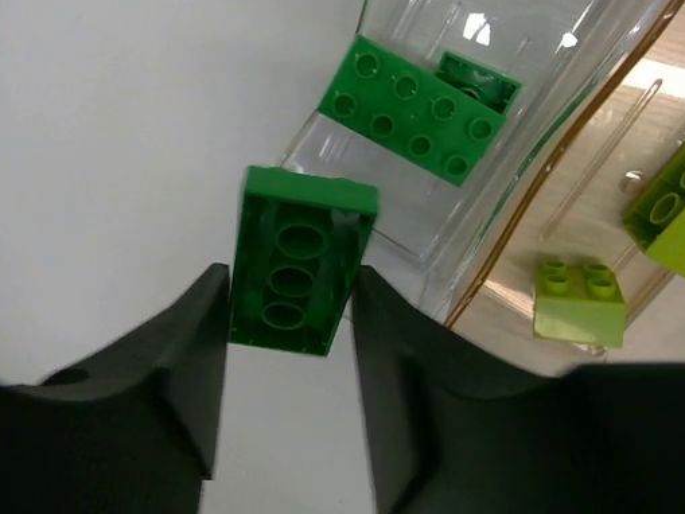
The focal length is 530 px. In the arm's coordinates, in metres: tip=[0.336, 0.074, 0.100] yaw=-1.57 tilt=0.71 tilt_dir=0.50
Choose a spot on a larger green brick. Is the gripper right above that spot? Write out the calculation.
Larger green brick: at (415, 109)
Going straight down, the gripper lands at: (290, 274)
Offset right in the image ≈ 0.021 m
Offset up in the image ≈ 0.041 m
Image right, in the arm's axes = (cos(yaw), sin(yaw)) = (cos(-1.57), sin(-1.57)) = (0.001, -1.000)
Image up, in the arm's axes = (-sin(yaw), cos(yaw)) = (1.000, 0.001)
Move = offset right * image right + offset up * image up = 0.021 * (0.001, -1.000) + 0.041 * (1.000, 0.001) = (0.041, -0.021) m
Target = tip + move = (0.336, 0.074) + (0.041, -0.021) = (0.377, 0.053) m
Length of the move = sqrt(0.041^2 + (-0.021)^2) = 0.046 m
Lined up (within 0.02 m)? 0.046 >= 0.02, so no
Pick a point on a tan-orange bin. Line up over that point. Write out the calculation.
Tan-orange bin: at (614, 132)
Going straight down, the gripper lands at: (290, 274)
Offset right in the image ≈ 0.094 m
Offset up in the image ≈ 0.030 m
Image right, in the arm's axes = (cos(yaw), sin(yaw)) = (cos(-1.57), sin(-1.57)) = (0.001, -1.000)
Image up, in the arm's axes = (-sin(yaw), cos(yaw)) = (1.000, 0.001)
Move = offset right * image right + offset up * image up = 0.094 * (0.001, -1.000) + 0.030 * (1.000, 0.001) = (0.030, -0.094) m
Target = tip + move = (0.336, 0.074) + (0.030, -0.094) = (0.366, -0.020) m
Length of the move = sqrt(0.030^2 + (-0.094)^2) = 0.099 m
Lined up already (within 0.02 m)? 0.099 >= 0.02, so no
